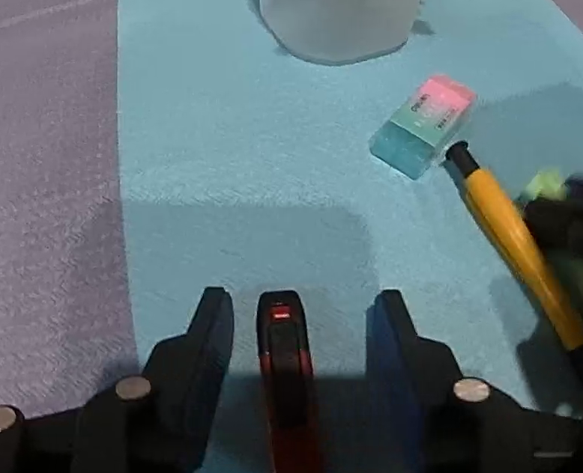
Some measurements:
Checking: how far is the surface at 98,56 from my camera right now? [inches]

About 7 in

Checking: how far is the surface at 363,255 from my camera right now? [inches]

About 5 in

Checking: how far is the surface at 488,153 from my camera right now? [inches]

About 6 in

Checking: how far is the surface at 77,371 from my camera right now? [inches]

About 5 in

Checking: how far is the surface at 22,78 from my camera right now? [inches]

About 7 in

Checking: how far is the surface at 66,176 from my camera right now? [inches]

About 6 in

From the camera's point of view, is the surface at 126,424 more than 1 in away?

Yes

